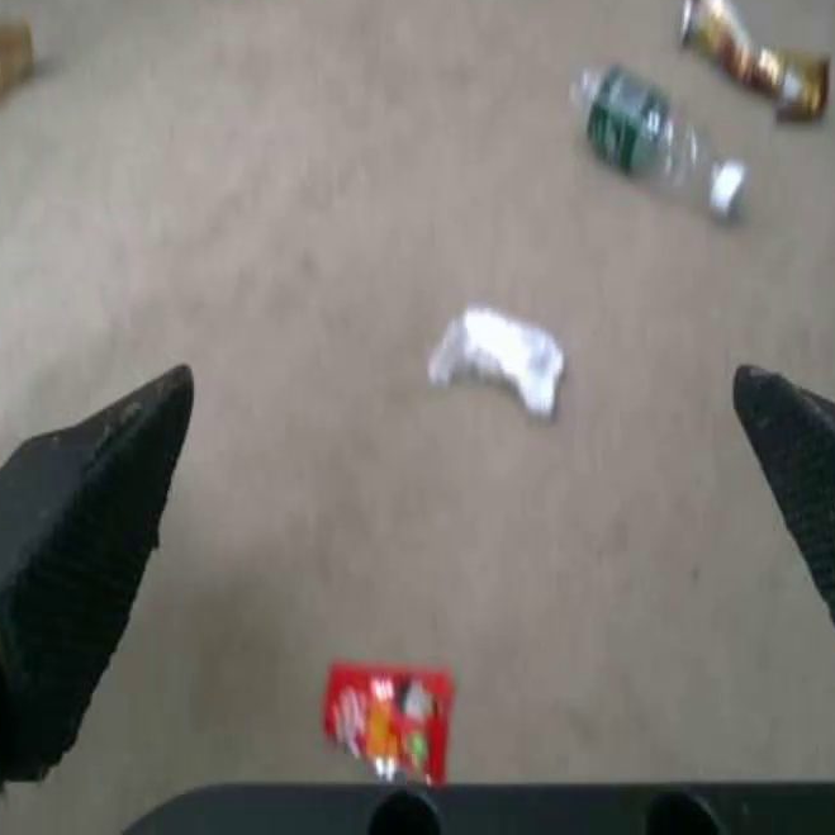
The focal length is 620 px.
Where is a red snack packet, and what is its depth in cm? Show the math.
Location: (383, 712)
Endpoints: (324, 716), (447, 727)
Size in pixels = sqrt((447 - 324)^2 + (727 - 716)^2) = 123 px
Physical size ≈ 7.2 cm
Depth = focal length * physical size / size in pixels = 620 * 7.2 / 123 = 36.3 cm
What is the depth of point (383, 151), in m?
0.63
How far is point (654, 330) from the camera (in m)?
0.48
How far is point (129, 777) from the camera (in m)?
0.36
